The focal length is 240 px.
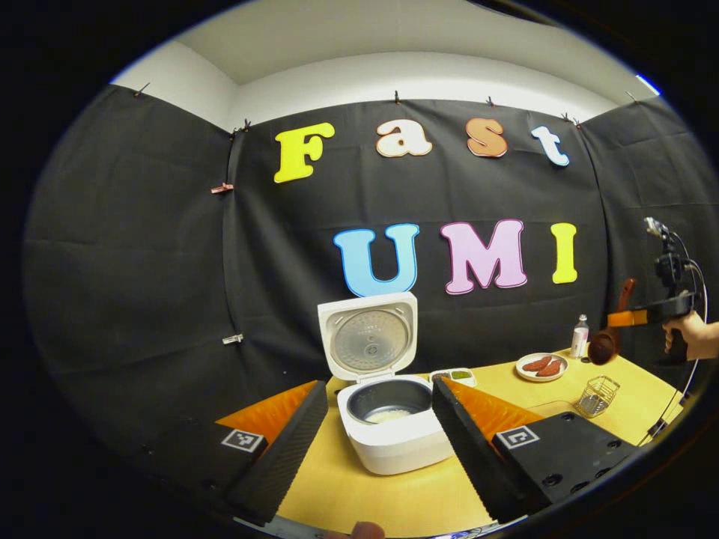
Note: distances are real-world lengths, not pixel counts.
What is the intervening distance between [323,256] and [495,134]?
1.001 metres

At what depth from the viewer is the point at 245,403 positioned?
33.06 inches

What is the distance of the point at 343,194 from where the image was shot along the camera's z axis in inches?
36.31

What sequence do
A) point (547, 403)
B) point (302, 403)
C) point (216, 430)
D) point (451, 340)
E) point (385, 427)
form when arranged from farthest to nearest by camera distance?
point (451, 340) → point (547, 403) → point (385, 427) → point (302, 403) → point (216, 430)

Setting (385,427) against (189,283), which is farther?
(189,283)

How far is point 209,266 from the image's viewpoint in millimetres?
859

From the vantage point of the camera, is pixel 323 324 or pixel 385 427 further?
pixel 323 324

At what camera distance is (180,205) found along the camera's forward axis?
719mm

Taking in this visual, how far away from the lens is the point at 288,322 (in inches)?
38.35

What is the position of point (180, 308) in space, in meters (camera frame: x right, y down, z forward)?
(-0.654, 0.157, 0.688)

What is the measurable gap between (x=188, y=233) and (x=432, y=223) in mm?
965

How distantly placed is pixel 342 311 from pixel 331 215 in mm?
544

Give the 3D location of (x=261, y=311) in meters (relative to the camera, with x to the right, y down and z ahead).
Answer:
(-0.434, 0.204, 0.976)

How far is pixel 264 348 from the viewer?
97.2 centimetres

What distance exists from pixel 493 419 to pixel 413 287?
0.835 m

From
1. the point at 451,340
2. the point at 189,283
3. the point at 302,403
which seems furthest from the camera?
the point at 451,340

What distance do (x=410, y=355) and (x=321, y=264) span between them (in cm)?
53.9

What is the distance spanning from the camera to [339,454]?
0.404m

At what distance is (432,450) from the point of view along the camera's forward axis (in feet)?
0.977

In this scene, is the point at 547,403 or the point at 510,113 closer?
the point at 547,403

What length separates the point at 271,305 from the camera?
979mm

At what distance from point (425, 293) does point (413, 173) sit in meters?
0.547

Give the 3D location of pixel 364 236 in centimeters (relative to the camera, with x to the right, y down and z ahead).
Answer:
(1.8, -14.7, 91.9)
